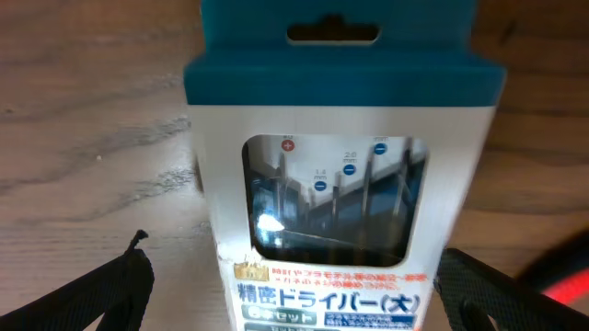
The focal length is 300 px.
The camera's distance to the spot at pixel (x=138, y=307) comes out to 9 centimeters.
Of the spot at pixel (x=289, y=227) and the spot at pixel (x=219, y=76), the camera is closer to the spot at pixel (x=219, y=76).
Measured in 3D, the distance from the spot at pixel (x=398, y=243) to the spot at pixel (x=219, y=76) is 8 centimeters.
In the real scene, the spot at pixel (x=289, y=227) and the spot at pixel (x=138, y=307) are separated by 5 centimeters, point to point.
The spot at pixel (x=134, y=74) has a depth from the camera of 9 centimeters.
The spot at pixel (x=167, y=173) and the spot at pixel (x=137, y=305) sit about 5 centimeters from each other.
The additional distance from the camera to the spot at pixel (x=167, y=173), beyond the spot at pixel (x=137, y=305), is 2 centimeters.
